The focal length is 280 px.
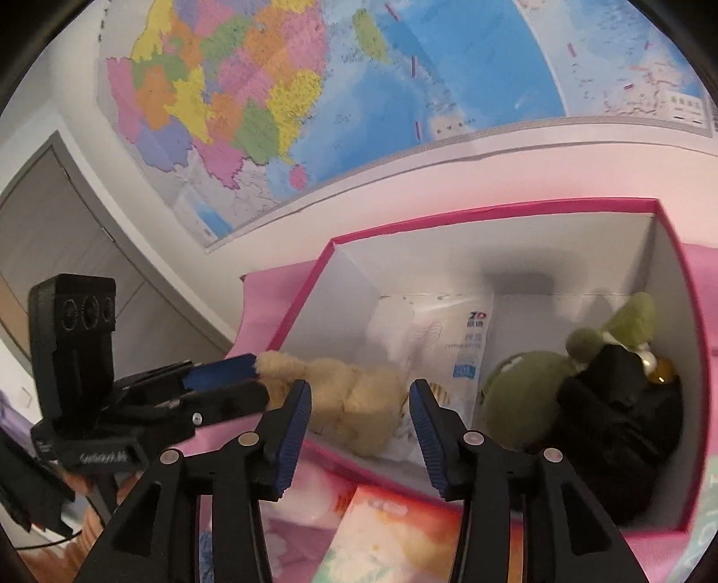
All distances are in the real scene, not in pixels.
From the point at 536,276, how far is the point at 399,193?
0.14 m

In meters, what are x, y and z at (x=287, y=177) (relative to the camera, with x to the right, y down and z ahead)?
(-0.086, -0.162, 0.287)

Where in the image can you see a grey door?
[59,224]

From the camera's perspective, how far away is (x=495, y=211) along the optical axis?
15.9cm

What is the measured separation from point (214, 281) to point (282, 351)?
755mm

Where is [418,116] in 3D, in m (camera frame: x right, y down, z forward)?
(0.042, -0.150, 0.165)

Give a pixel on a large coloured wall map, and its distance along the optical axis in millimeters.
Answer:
(314,90), 177 millimeters

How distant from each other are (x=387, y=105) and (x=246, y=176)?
0.23 m

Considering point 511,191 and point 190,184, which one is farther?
point 190,184

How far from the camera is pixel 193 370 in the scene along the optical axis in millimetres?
165

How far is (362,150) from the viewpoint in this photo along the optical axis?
0.708 feet

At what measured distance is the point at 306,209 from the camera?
12.73 inches

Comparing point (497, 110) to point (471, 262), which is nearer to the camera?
point (497, 110)

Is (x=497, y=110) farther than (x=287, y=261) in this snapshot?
No

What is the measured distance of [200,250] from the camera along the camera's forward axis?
0.66 metres

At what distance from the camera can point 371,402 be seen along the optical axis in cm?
19.2

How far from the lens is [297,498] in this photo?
0.13m

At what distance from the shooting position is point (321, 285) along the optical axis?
25.2 centimetres

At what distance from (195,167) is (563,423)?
1.768 feet
